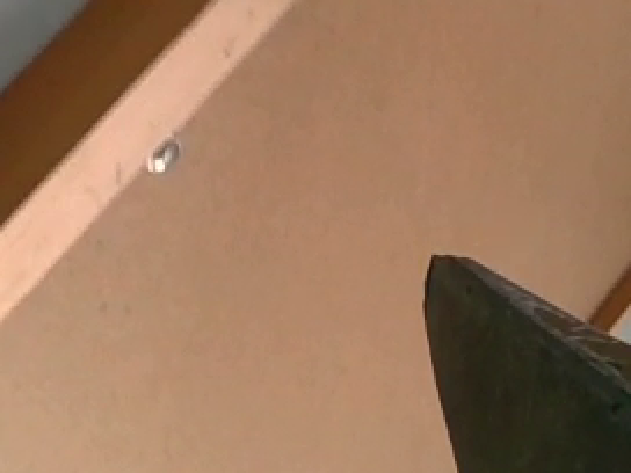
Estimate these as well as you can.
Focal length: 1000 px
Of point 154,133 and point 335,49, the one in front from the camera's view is point 154,133.
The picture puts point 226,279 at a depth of 214 mm.
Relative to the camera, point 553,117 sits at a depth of 310 mm.
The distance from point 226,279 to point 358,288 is 58 mm.
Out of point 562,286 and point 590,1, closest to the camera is point 590,1.
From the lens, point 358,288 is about 264 mm away.
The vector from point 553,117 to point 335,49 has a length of 124 mm.
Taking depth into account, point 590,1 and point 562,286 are 145 mm apart.
